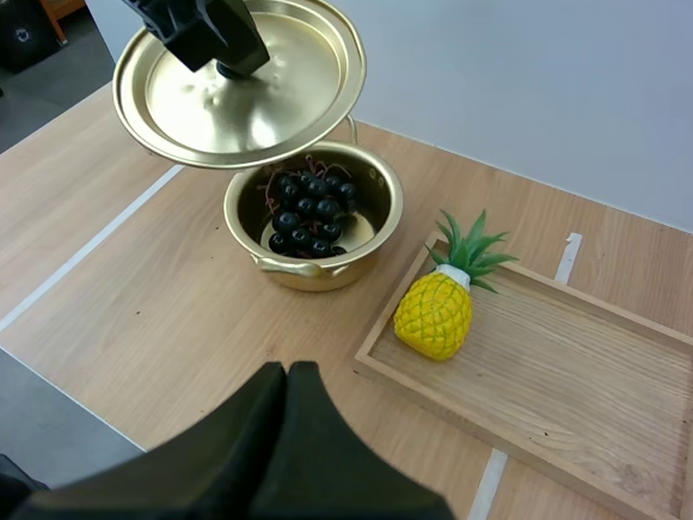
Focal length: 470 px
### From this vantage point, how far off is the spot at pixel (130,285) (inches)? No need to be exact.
18 in

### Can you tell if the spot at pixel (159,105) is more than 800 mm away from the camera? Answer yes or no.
No

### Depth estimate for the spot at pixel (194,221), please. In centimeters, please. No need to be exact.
51 cm

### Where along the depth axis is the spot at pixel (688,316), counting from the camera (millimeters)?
429 mm

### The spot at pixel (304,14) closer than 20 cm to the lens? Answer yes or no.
No

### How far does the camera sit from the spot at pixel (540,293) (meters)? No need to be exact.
0.44 m

